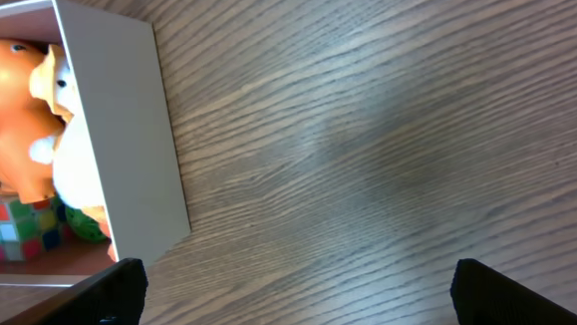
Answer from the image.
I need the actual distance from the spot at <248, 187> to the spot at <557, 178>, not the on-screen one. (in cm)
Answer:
23.8 cm
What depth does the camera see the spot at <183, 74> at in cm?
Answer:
27.8 cm
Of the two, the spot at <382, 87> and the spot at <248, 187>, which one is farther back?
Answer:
the spot at <248, 187>
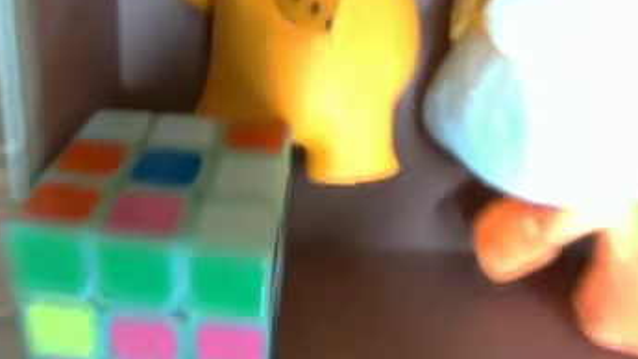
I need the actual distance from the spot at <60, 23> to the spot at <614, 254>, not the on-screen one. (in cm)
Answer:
16.8 cm
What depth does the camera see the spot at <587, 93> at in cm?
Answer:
15.5 cm
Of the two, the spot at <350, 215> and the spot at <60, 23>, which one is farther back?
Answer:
the spot at <350, 215>
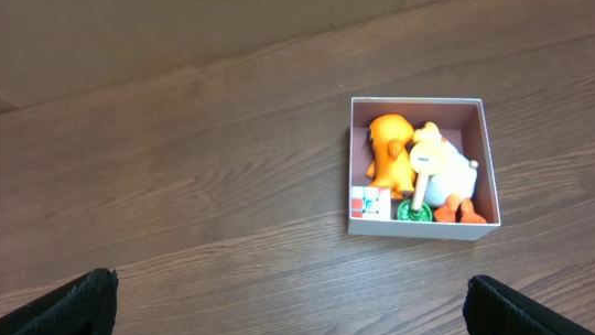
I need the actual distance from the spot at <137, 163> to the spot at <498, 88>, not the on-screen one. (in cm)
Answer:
66.2 cm
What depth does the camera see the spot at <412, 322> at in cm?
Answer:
50.1 cm
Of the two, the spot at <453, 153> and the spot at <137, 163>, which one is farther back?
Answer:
the spot at <137, 163>
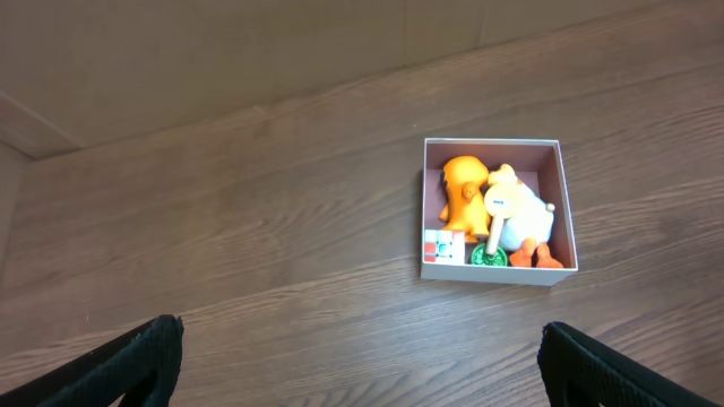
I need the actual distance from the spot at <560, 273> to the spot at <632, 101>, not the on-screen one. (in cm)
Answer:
40.0 cm
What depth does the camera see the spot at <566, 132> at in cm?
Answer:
63.2 cm
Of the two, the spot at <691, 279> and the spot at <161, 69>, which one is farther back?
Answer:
the spot at <161, 69>
